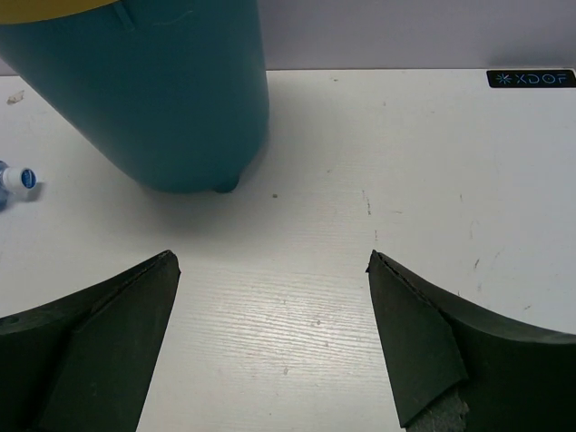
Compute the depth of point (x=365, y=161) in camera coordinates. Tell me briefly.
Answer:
Point (x=365, y=161) appears at a camera distance of 44.3 cm.
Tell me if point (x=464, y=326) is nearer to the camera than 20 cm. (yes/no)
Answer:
yes
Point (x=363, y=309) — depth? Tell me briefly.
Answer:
Point (x=363, y=309) appears at a camera distance of 35.9 cm.
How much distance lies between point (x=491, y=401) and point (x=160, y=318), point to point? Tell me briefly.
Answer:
A string stretched from point (x=491, y=401) to point (x=160, y=318) would measure 10.7 cm.
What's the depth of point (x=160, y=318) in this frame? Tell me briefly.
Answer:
From the lens, point (x=160, y=318) is about 12.9 cm away.
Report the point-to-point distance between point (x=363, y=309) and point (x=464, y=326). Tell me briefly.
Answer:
Taking depth into account, point (x=363, y=309) and point (x=464, y=326) are 29.6 cm apart.
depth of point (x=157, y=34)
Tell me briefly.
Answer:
Point (x=157, y=34) appears at a camera distance of 23.3 cm.
